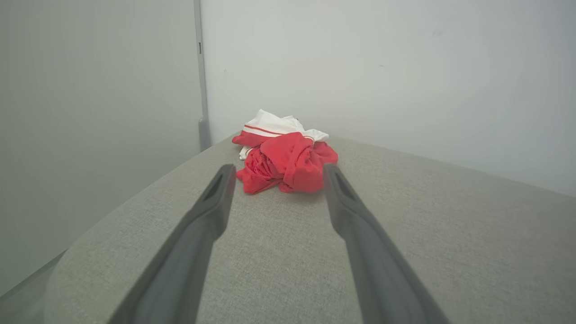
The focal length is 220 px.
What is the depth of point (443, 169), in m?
0.422
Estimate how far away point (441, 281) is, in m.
0.213
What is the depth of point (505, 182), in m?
0.394
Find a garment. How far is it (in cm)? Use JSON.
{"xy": [286, 158], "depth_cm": 27.8}
